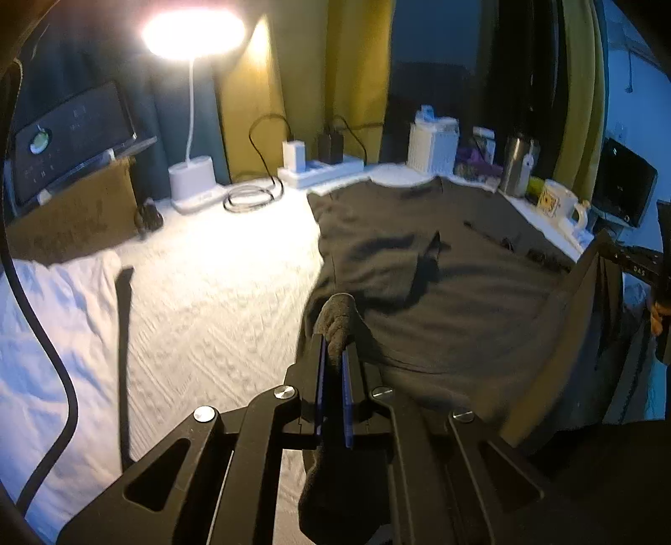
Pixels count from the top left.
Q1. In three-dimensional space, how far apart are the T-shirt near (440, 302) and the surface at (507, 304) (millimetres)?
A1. 91 millimetres

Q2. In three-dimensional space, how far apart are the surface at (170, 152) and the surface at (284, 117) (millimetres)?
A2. 232 millimetres

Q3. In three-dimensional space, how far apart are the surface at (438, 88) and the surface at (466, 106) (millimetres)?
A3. 196 millimetres

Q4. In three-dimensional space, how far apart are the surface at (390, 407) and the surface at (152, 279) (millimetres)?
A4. 312 millimetres

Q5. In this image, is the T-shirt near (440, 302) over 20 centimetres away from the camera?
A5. yes

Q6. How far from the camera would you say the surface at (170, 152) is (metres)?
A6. The surface at (170, 152) sits about 0.376 metres away.

